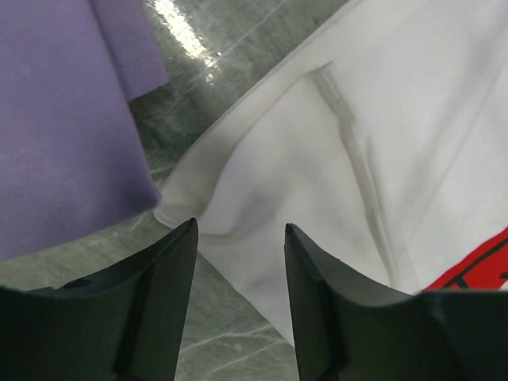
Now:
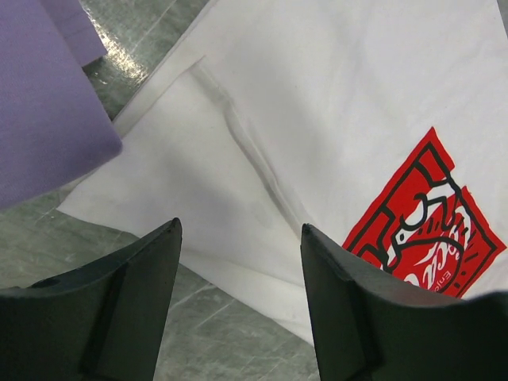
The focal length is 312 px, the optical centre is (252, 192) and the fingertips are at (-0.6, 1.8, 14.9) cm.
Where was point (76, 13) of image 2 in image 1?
[142, 37]
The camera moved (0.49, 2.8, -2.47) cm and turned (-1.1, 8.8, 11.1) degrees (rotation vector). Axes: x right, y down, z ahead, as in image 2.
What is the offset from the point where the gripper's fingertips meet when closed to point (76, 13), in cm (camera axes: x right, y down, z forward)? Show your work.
Match in image 1: (142, 37)
Lens distortion: small
Without the rotation = (142, 37) rotated by (1.1, -8.8, -11.1) degrees = (51, 48)
Shift in y = 48 - 13 = 35 px
Pixels from centre = 48 - 192 = -144 px
Depth = (focal length · move down - pixels from centre · move ahead) / shift = (312 · 2.8 - (-144) · (-2.47)) / 35 = (873.6 - 355.68) / 35 = 517.92 / 35 = 14.8 cm
Right of the camera ≈ -8.5 cm
Down from the camera ≈ -8.7 cm
Offset = (right, down, depth) - fingertips = (-8.5, -8.7, 14.8) - (-0.6, 1.8, 14.9) = (-7.9, -10.5, -0.1) cm
Would closing now pinch that exact spot? no
